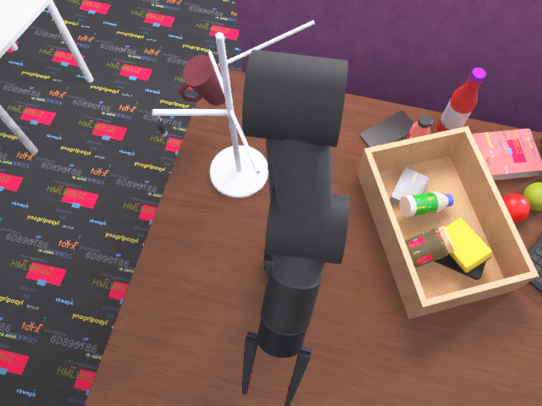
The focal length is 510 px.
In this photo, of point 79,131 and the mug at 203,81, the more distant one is point 79,131.
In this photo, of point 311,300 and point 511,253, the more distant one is point 511,253.
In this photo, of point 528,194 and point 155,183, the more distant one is point 155,183.
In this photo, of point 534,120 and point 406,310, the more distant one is point 534,120.
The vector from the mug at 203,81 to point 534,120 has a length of 1.23 m.
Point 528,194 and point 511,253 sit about 0.18 m from each other.
